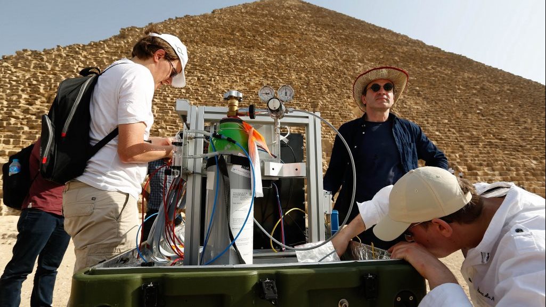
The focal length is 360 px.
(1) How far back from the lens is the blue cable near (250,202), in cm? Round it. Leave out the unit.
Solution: 115
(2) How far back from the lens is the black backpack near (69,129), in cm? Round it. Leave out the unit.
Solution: 137
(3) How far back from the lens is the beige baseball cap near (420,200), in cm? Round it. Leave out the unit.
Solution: 112
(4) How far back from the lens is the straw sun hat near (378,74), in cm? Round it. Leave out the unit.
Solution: 237
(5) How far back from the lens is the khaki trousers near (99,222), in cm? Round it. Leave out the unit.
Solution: 134
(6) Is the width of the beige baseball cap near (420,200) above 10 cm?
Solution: Yes
